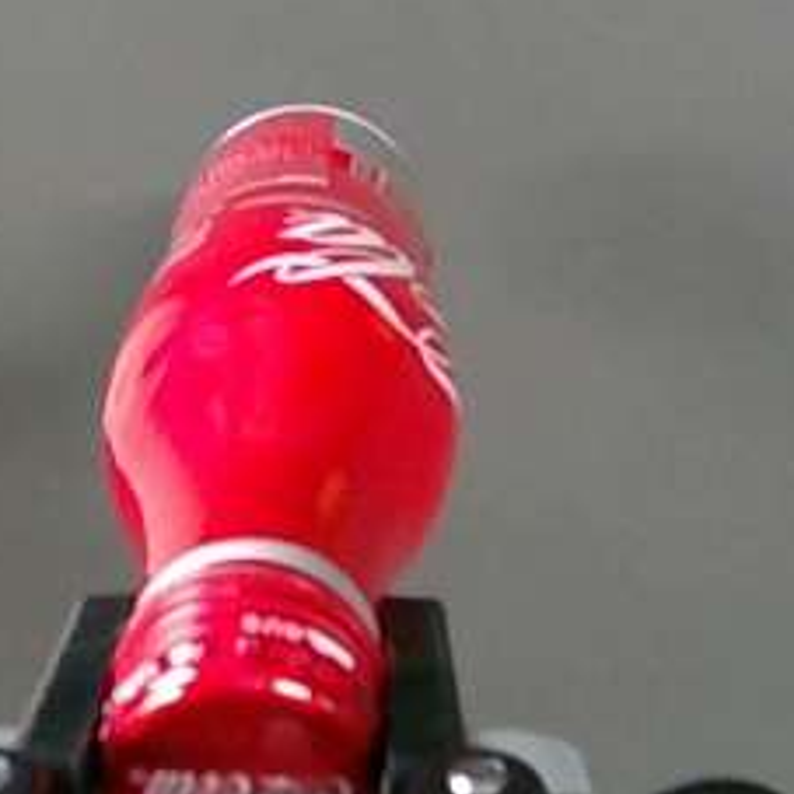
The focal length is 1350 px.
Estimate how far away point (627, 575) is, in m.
0.439
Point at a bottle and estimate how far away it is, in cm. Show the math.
Location: (281, 424)
Endpoints: (117, 505), (442, 505)
Size in pixels = 442 - 117 = 325 px
Real size ≈ 3.9 cm
Depth = focal length × real size / size in pixels = 1350 × 3.9 / 325 = 16.2 cm
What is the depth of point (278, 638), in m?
0.124
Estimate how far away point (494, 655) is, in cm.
44.3
